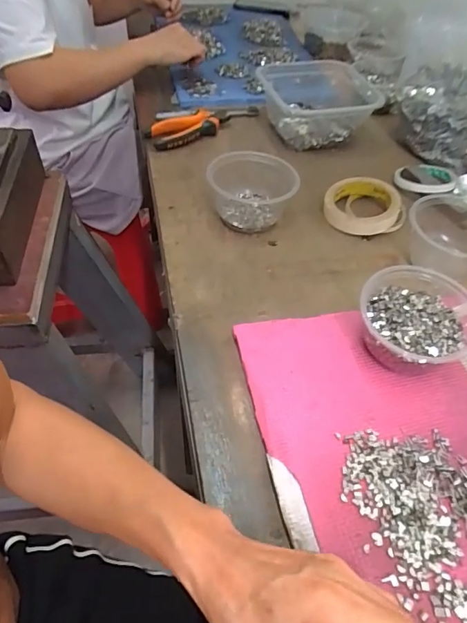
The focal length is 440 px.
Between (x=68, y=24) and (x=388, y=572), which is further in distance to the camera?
(x=68, y=24)

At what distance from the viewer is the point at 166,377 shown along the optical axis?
121.5cm

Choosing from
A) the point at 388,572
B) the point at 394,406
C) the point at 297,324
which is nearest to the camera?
the point at 388,572

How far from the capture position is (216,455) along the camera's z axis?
1.252 feet

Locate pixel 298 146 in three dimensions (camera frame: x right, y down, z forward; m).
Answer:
(0.105, -0.268, 0.709)

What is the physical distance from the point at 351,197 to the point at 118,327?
0.594 metres

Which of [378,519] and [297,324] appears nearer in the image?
[378,519]

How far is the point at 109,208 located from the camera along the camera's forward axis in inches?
37.70

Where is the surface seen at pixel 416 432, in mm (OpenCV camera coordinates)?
(164, 108, 392)

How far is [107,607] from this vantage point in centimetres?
48.4

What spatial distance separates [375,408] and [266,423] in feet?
0.341

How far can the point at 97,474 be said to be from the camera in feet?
1.000

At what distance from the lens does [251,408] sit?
41.1 centimetres

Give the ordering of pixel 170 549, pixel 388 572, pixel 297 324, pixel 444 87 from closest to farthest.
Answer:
pixel 170 549, pixel 388 572, pixel 297 324, pixel 444 87

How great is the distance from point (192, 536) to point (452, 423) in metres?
0.263

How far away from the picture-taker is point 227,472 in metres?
0.373

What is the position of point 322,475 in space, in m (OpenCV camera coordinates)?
(0.074, 0.136, 0.364)

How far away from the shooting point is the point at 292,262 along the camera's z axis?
0.540 m

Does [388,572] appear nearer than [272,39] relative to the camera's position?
Yes

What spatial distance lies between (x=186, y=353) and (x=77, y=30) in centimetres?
66.7

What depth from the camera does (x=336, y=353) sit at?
44.2 cm

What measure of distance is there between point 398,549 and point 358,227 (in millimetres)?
379

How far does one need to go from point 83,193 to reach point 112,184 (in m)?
0.066
